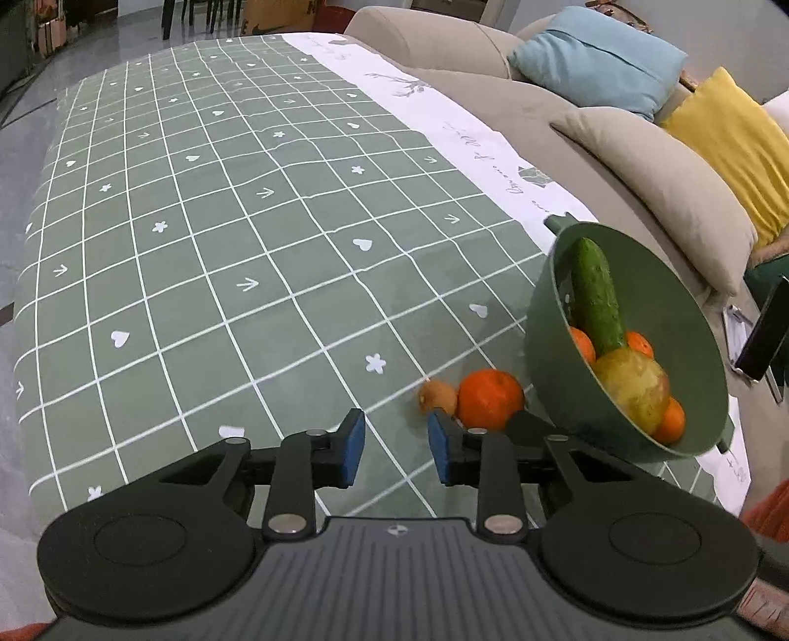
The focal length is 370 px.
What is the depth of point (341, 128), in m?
0.388
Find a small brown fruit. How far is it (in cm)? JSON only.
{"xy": [437, 397], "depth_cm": 21.2}
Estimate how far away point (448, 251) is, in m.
0.309
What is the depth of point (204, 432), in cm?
18.4
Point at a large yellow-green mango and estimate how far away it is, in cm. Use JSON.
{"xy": [633, 389], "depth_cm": 17.8}
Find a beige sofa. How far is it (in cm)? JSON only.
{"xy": [566, 128], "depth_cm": 54.4}
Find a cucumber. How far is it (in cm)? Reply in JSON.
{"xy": [597, 295], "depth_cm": 24.7}
